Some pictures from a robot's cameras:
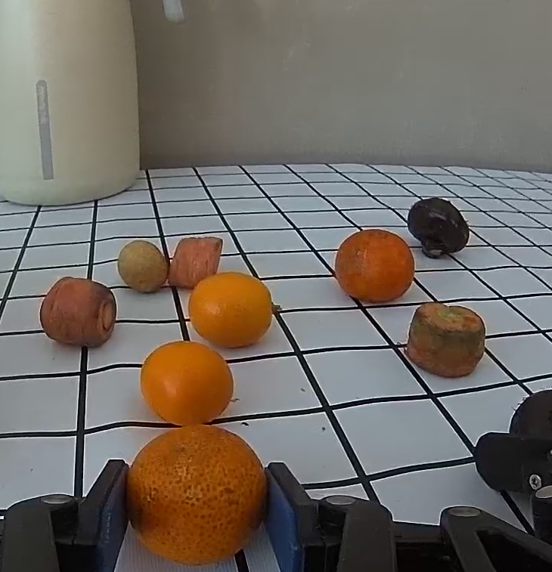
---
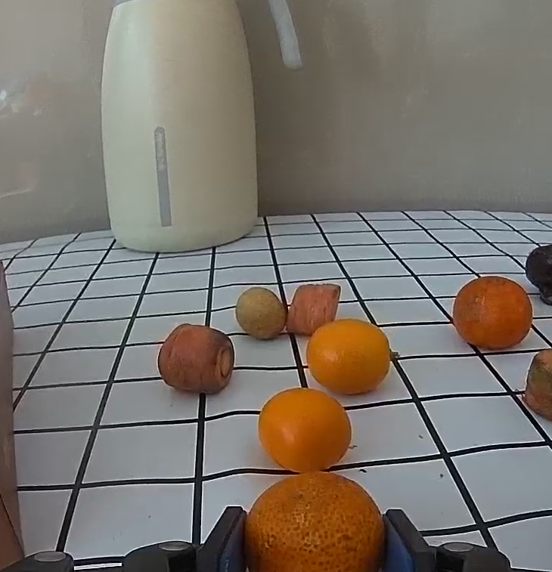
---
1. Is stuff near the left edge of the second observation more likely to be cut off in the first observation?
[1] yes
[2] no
1
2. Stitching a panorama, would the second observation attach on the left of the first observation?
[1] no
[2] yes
2
